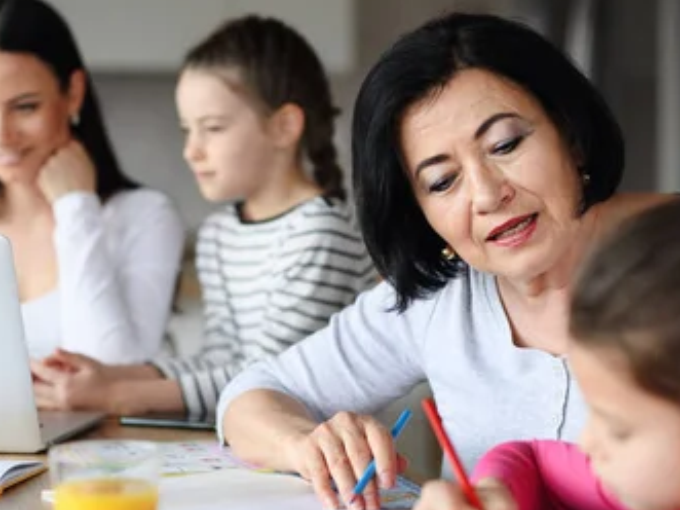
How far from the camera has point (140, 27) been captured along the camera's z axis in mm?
4539

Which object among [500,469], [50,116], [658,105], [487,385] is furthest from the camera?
[658,105]

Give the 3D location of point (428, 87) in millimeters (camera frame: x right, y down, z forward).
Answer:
(94, -178, 1511)

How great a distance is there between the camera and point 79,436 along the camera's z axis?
170cm

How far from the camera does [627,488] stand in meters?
0.94

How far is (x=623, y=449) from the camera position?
3.07 feet

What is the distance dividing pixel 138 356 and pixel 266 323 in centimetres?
34

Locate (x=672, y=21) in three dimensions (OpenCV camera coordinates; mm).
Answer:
(1042, -729, 4468)

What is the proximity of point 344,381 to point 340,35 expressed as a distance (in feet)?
10.3

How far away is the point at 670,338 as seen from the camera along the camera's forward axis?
35.4 inches

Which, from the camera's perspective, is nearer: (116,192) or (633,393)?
(633,393)

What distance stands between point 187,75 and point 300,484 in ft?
3.64

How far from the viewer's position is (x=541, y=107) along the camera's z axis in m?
1.51

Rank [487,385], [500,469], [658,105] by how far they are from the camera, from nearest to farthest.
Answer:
[500,469] < [487,385] < [658,105]

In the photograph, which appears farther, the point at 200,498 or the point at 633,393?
the point at 200,498

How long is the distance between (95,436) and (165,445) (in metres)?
0.15

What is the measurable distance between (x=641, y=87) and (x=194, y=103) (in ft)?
8.81

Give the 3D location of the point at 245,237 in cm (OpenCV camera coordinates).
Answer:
(-16, -3, 232)

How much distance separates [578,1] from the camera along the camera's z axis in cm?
498

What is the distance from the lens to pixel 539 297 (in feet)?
5.18

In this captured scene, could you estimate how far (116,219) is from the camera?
251cm

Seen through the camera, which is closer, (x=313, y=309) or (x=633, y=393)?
(x=633, y=393)

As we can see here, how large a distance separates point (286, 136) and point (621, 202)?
32.3 inches
